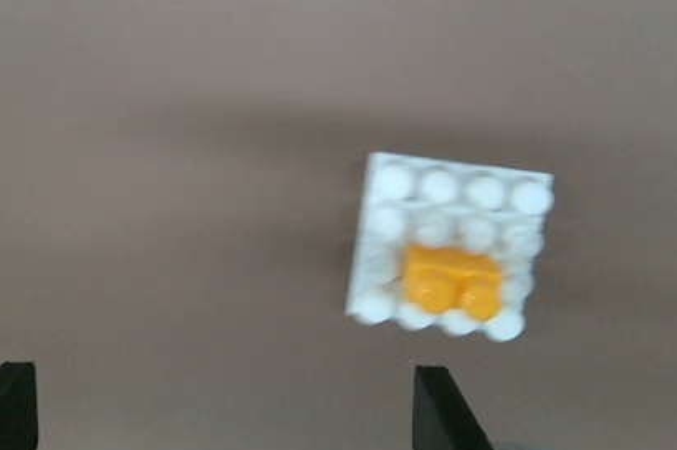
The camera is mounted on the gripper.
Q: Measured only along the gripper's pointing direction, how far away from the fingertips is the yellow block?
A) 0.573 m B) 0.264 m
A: B) 0.264 m
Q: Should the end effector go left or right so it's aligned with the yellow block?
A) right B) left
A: A) right
